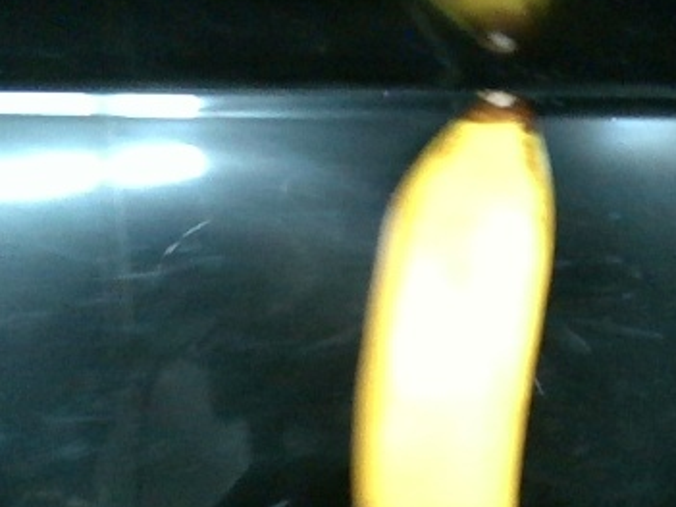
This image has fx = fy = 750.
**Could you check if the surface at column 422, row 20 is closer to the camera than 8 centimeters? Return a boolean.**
false

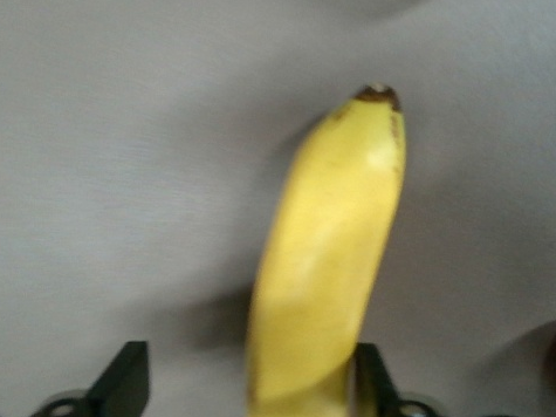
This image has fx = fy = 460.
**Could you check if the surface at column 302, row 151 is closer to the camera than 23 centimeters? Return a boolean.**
true

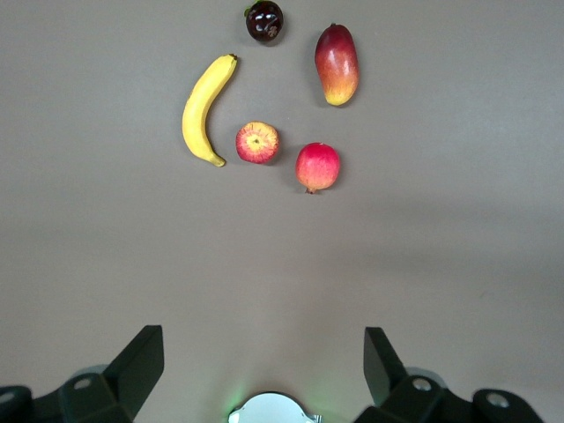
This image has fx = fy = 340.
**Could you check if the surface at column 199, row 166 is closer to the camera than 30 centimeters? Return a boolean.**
false

